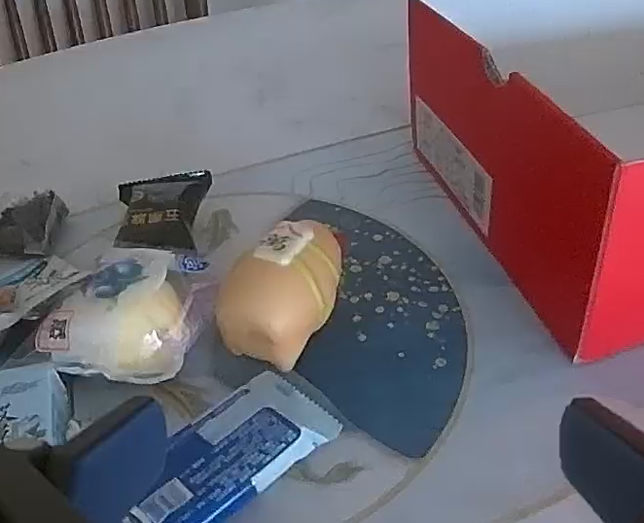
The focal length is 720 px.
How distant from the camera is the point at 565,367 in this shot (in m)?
0.321

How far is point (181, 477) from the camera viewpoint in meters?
0.275

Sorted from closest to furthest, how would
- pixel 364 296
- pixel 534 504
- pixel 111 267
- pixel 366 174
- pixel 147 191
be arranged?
pixel 534 504 < pixel 111 267 < pixel 364 296 < pixel 147 191 < pixel 366 174

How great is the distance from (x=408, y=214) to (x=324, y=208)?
0.050 m

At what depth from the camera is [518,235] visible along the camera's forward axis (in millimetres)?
348

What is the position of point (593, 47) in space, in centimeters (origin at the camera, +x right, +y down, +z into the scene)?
(18.6, -14.7, 45.9)

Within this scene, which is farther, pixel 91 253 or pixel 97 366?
pixel 91 253

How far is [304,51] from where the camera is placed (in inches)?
24.22

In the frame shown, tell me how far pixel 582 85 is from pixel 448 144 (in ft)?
0.457

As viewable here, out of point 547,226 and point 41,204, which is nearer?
point 547,226

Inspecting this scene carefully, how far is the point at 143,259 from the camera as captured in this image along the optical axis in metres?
0.342

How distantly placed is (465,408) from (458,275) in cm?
8.9

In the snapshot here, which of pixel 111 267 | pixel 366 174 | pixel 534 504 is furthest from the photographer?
pixel 366 174

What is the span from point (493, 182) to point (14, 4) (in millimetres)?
1110

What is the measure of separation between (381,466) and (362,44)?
432 millimetres

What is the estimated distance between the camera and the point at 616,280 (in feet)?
0.941

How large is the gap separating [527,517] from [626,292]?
10.6 centimetres

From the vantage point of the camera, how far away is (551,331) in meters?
0.334

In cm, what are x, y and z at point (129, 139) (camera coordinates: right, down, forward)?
(-14.4, -9.0, 52.2)

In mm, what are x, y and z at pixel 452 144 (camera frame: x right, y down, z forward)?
(74, -66, 403)

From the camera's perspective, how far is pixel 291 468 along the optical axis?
0.961 ft

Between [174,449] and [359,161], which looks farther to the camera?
[359,161]

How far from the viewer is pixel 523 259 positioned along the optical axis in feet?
1.140
